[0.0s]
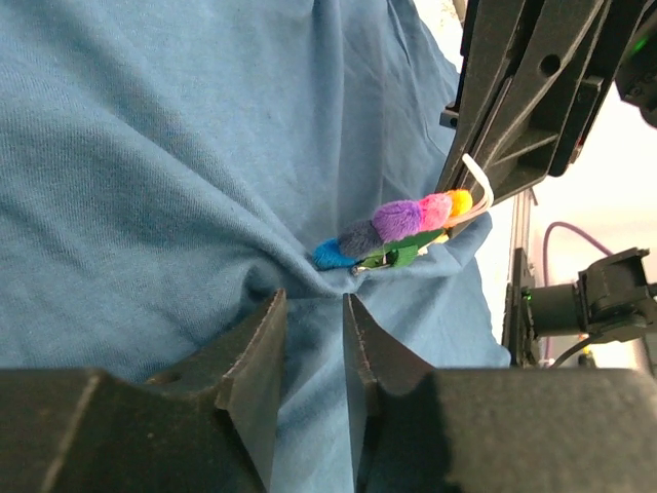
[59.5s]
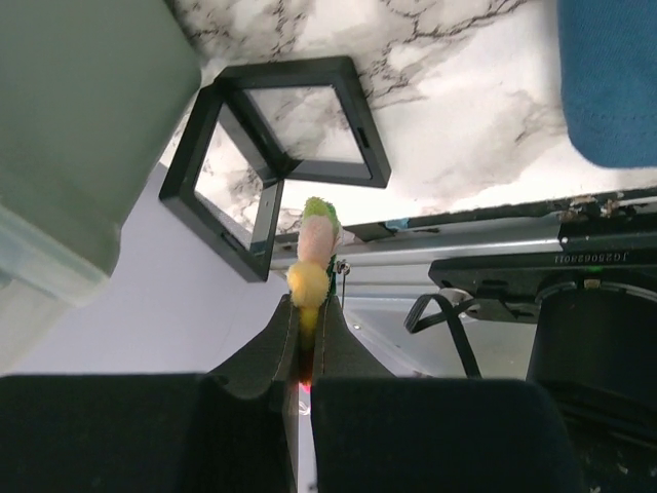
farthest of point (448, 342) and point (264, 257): Point (448, 342).
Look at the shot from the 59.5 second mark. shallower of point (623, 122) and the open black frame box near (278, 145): Point (623, 122).
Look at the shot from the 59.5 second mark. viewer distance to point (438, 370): 500 millimetres.
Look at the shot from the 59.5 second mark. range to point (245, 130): 202 millimetres.
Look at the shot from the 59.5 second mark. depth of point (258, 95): 191 millimetres.
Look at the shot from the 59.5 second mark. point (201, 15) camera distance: 168 millimetres.
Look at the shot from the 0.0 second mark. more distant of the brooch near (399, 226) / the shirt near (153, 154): The brooch.
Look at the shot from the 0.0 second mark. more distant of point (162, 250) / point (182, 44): Point (182, 44).
